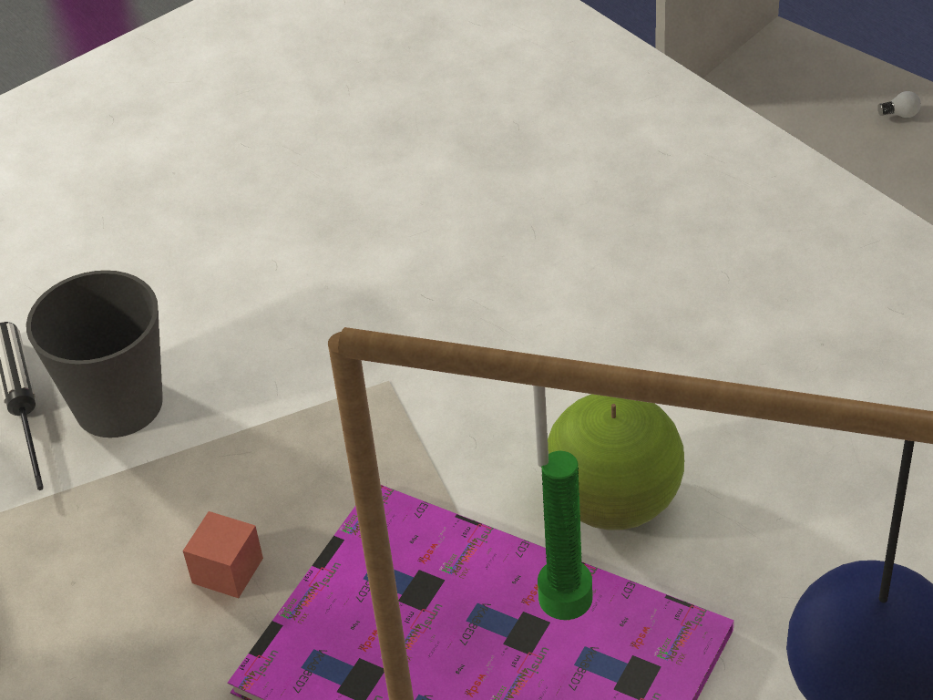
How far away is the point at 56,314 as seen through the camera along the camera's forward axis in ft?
3.838

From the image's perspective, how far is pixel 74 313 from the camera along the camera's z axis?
117.9cm

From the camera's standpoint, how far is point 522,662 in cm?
102.6

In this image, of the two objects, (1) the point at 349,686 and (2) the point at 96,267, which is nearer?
(1) the point at 349,686

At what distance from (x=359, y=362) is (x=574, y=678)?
0.496 m

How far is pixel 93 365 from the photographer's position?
1.115 m

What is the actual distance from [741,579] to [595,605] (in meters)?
0.091

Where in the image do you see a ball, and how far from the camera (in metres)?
(863, 635), 0.578 metres

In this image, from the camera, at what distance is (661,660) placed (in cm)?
102.1

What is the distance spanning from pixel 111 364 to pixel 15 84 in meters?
1.637

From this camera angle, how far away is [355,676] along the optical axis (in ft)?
3.369

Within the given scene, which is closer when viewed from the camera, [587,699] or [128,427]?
[587,699]

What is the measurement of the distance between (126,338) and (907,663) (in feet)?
2.392

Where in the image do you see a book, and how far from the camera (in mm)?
(475, 624), 1046 mm

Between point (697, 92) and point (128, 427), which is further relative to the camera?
point (697, 92)

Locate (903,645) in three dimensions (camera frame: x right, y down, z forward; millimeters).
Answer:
(138, 93, 576)

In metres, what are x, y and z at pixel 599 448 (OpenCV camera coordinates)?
(0.077, 0.057, 1.052)

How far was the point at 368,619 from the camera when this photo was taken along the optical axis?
1054mm

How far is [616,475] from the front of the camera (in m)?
1.049
